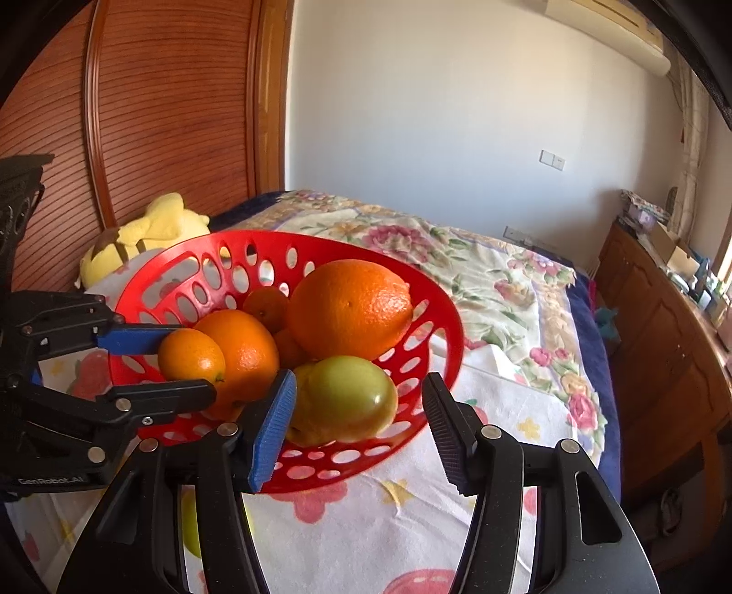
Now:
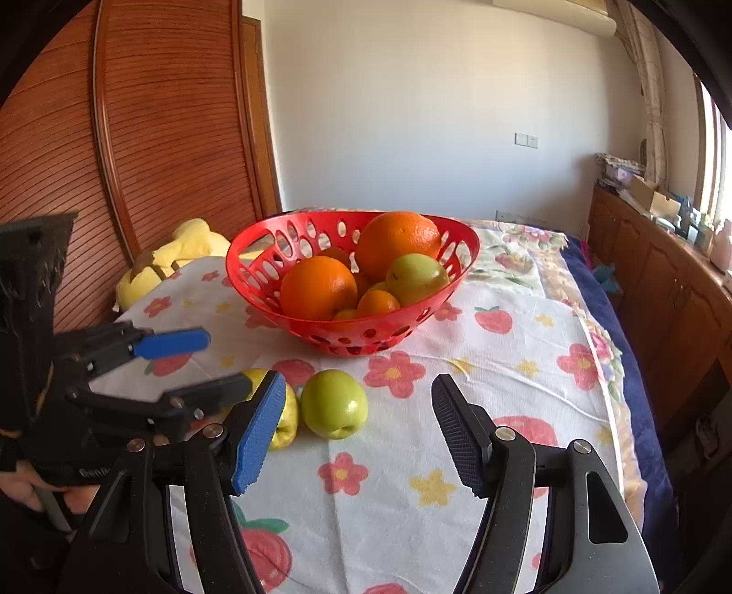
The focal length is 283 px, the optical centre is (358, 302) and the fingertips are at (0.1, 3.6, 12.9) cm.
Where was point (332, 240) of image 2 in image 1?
[277, 271]
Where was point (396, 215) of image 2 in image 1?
[347, 275]
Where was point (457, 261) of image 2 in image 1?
[426, 353]
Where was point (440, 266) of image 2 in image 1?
[391, 372]
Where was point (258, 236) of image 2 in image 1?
[174, 263]
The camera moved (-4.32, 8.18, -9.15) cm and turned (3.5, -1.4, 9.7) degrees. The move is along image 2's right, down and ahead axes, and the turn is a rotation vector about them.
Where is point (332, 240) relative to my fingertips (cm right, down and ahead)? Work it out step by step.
Same point in image 1: (277, 271)
Lens distortion: small
Corrected for the turn = (277, 271) rotated by (-3.5, 1.4, -9.7) degrees = (282, 302)
Parallax in y = 302 - 240 = 62 px
Pixels from centre = 302 - 302 = 0 px
Depth = (focal length * move down - pixels from centre * move ahead) / parallax = (283 * 8.18 - 0 * (-9.15)) / 62 = (2314.94 - 0) / 62 = 2314.94 / 62 = 37.3 cm
Right of the camera ~ -3.5 cm
Down from the camera ~ -8.4 cm
From the fingertips = (right, down, depth) - fingertips = (-3.5, -8.4, 37.3) - (0.1, 3.6, 12.9) = (-3.6, -12.0, 24.4) cm
Is that point where the fingertips would close? no
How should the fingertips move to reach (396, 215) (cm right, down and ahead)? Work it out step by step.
Same point in image 1: (347, 275)
Lens distortion: small
Corrected for the turn = (347, 275) rotated by (-3.5, 1.4, -9.7) degrees = (351, 294)
Parallax in y = 294 - 215 = 79 px
Pixels from centre = 294 - 302 = -8 px
Depth = (focal length * move down - pixels from centre * move ahead) / parallax = (283 * 8.18 - (-8) * (-9.15)) / 79 = (2314.94 - 73.2) / 79 = 2241.74 / 79 = 28.4 cm
Right of the camera ~ 4.0 cm
Down from the camera ~ -9.1 cm
From the fingertips = (right, down, depth) - fingertips = (4.0, -9.1, 28.4) - (0.1, 3.6, 12.9) = (3.9, -12.7, 15.5) cm
Is that point where the fingertips would close? no
